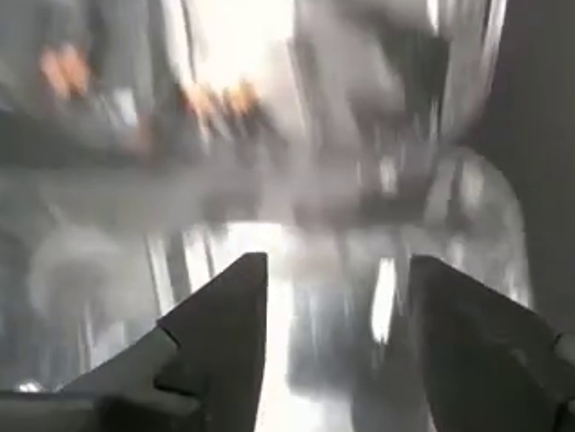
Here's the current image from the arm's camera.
| closest to lens, point 541,407 or point 568,291 | point 541,407 |
| real distance point 510,325 to point 214,345 (m) | 0.038 |
| 3D distance between point 180,320 and point 541,407 (m) | 0.044 |
| point 225,400 observed depth (m) | 0.071 |
| lens-to-point 510,325 distance (m) | 0.077 |
| camera-to-point 496,342 distance (m) | 0.072 |
| estimated depth of point 214,345 (m) | 0.071 |
| point 180,320 depth from viewpoint (m) | 0.078 |
